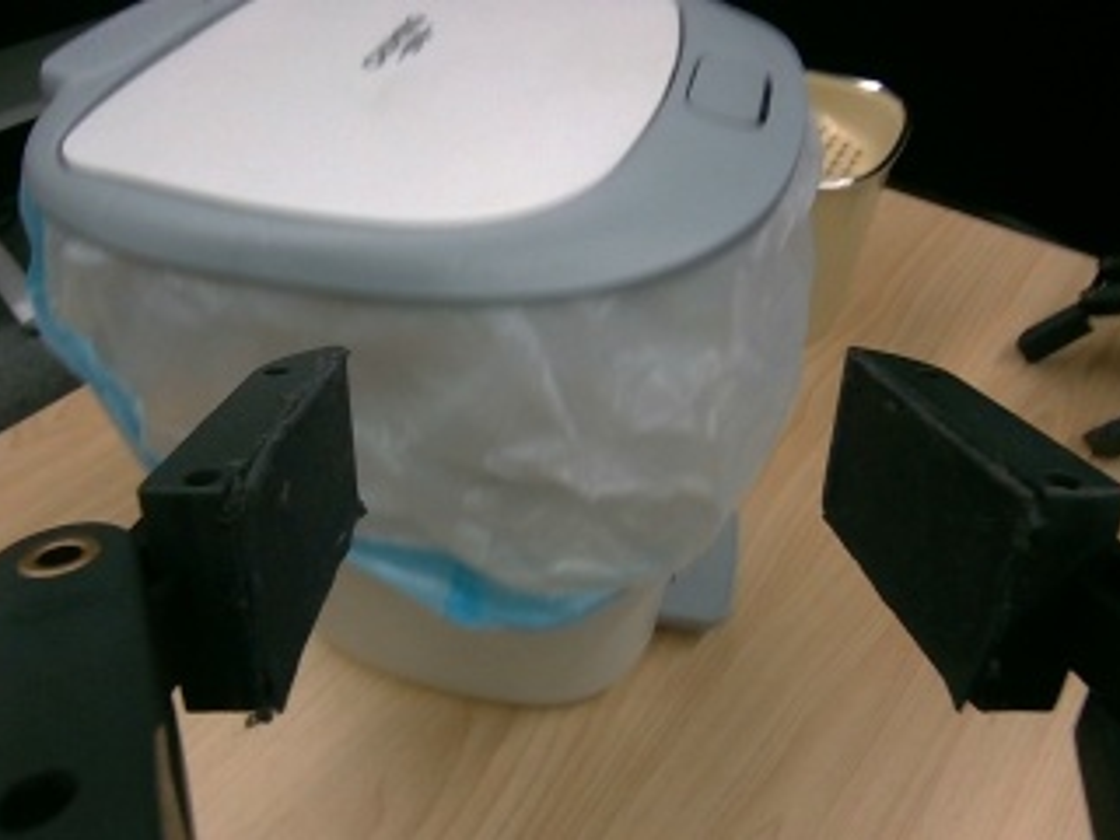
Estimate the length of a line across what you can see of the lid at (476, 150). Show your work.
Physical size ≈ 18.3 cm
Edges: (29, 150), (799, 150)
Size in the image = 799 − 29 = 770 px
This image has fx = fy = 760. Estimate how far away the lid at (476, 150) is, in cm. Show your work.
Distance from the camera = focal length × physical size / size in the image = 760 × 18.3 / 770 = 18.1 cm
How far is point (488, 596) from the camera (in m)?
0.220
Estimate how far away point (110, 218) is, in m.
0.169
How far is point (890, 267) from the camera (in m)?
0.547
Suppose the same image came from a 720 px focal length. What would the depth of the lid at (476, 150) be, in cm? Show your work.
Distance from the camera = focal length × physical size / size in the image = 720 × 18.3 / 770 = 17.1 cm
